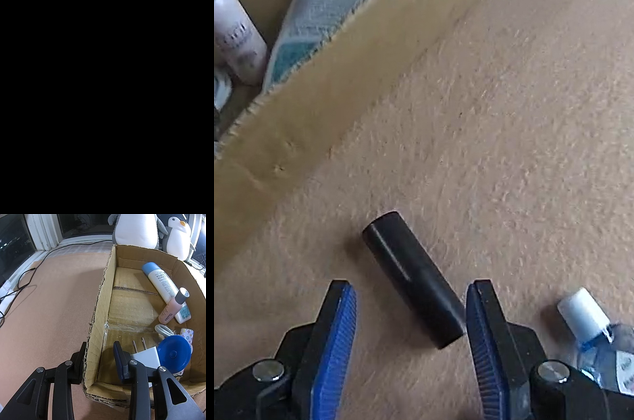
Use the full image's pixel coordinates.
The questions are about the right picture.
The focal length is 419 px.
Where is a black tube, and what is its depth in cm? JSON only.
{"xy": [413, 288], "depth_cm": 14.2}
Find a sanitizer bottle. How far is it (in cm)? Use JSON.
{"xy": [614, 355], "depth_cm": 12.5}
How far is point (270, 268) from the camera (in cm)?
16.3
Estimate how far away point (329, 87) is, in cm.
13.4
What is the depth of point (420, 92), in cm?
18.2
